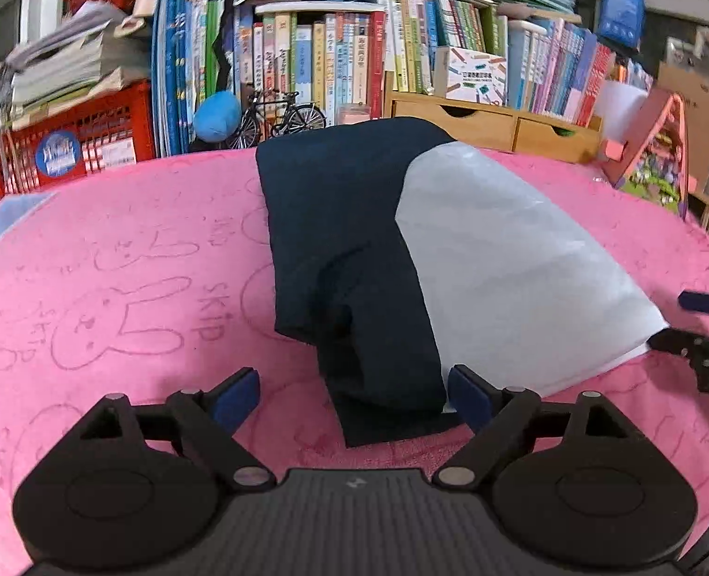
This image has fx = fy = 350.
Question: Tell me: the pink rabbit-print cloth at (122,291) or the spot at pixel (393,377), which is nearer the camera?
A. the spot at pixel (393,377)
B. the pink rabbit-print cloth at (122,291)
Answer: A

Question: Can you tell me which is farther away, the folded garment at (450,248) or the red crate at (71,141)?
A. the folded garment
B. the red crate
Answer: B

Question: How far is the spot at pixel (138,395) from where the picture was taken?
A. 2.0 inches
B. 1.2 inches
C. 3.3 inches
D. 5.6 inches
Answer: D

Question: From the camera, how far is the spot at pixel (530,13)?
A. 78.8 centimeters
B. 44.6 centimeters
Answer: B

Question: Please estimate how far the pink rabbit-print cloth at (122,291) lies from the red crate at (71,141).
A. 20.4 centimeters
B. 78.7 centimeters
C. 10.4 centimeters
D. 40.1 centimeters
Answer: D

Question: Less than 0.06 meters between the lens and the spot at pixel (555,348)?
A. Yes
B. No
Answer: B

